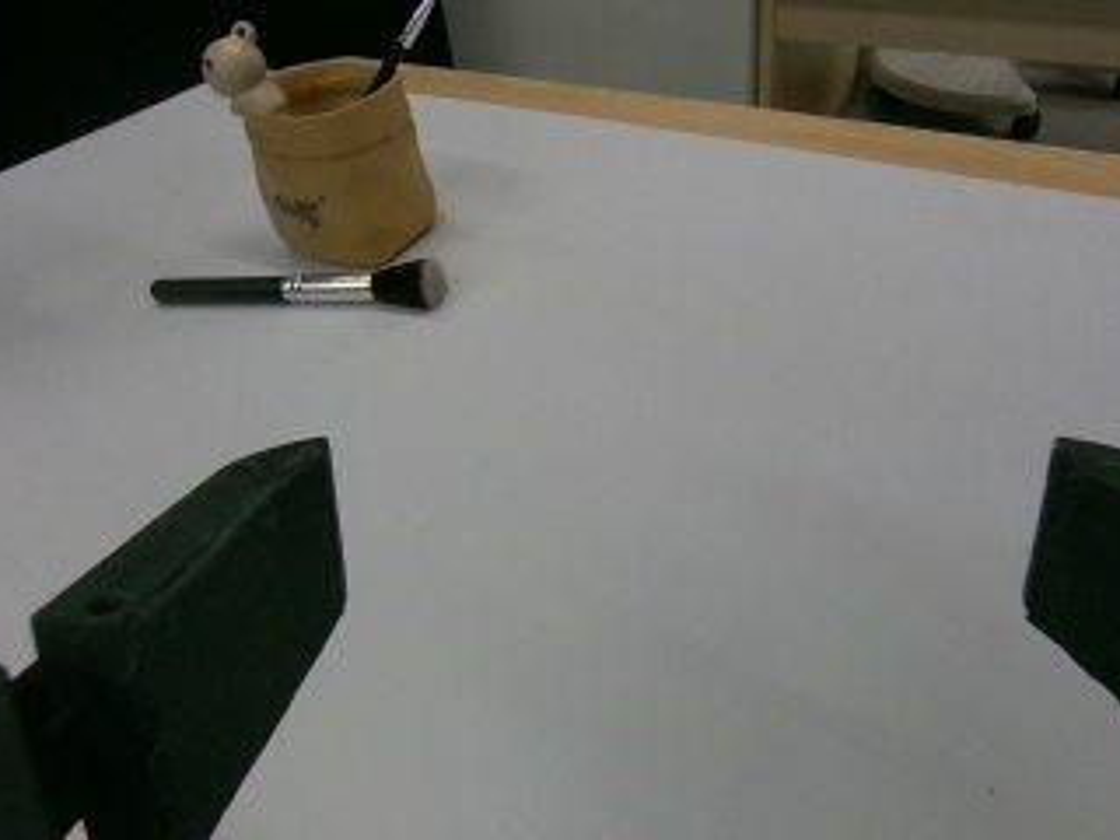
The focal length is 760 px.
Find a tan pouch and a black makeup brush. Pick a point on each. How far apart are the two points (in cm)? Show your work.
Tan pouch: at (348, 166), depth: about 33.9 cm
Black makeup brush: at (295, 288), depth: about 35.2 cm
Offset across the image: about 6.0 cm
Depth offset = 35.2 - 33.9 = 1.3 cm
Total distance = sqrt(offset across the image^2 + depth offset^2) = sqrt(6.0^2 + 1.3^2) = 6.1 cm
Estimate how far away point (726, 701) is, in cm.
19.7
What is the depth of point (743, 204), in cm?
38.6
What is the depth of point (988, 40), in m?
1.257
